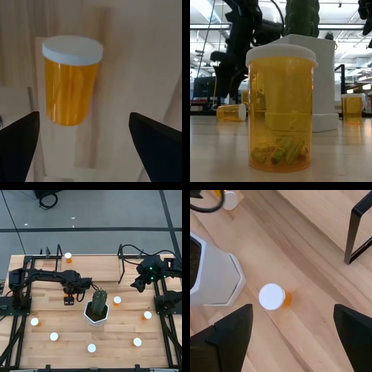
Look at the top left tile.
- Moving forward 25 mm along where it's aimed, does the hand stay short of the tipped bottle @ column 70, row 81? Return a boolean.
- false
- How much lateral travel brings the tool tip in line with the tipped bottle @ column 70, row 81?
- 0.012 m left
